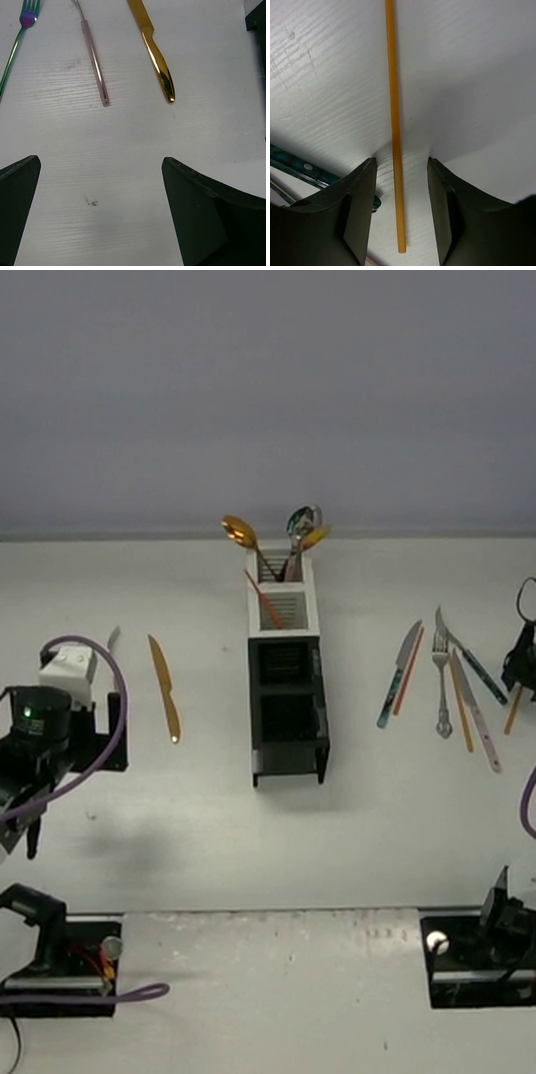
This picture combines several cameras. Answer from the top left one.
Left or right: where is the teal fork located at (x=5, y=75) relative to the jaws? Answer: left
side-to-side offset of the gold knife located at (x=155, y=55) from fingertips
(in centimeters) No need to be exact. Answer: right: 7
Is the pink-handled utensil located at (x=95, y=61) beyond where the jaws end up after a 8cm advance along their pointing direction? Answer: yes
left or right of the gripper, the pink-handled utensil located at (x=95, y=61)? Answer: left
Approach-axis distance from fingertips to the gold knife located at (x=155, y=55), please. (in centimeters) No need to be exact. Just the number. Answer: 19
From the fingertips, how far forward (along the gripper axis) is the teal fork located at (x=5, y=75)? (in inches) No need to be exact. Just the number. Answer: 7
